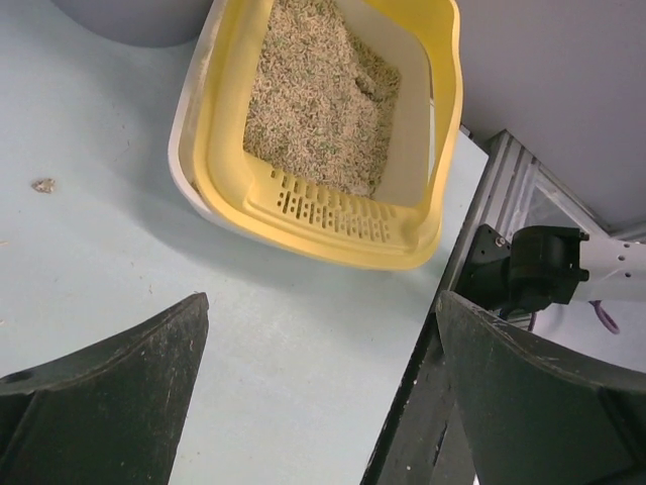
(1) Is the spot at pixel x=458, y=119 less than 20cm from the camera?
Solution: no
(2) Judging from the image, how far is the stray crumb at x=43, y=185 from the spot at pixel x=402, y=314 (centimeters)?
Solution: around 39.8cm
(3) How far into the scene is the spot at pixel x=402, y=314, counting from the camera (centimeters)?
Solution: around 48.3cm
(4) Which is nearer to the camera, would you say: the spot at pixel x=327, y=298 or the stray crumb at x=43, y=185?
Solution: the stray crumb at x=43, y=185
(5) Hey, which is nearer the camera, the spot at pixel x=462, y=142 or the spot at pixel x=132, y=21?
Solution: the spot at pixel x=132, y=21
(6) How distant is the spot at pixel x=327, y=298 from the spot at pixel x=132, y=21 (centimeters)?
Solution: around 35.8cm
